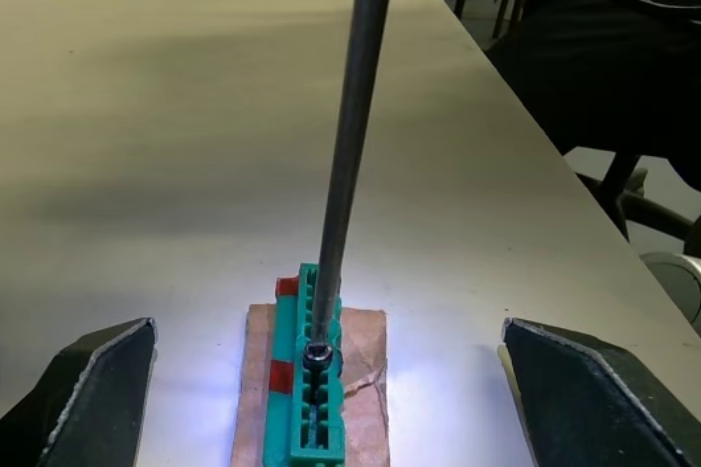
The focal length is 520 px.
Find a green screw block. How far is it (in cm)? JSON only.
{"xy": [304, 424], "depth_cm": 8.2}
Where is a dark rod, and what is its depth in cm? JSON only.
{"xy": [348, 146], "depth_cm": 6.2}
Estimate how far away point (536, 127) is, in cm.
18.6
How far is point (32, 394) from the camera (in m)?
0.069
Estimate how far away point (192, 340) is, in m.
0.119
